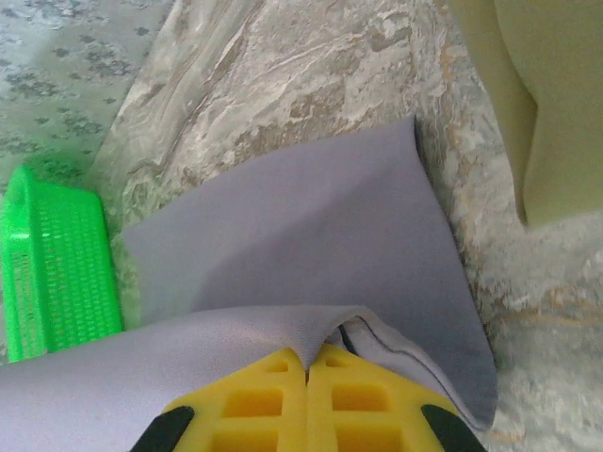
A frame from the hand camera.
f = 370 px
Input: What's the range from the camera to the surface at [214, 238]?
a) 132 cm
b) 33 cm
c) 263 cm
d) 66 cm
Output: b
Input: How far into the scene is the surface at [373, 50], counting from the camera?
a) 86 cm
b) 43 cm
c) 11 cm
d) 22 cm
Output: d
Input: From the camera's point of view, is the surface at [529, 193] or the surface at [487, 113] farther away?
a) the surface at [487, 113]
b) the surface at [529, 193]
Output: a
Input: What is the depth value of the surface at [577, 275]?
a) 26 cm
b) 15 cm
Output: b
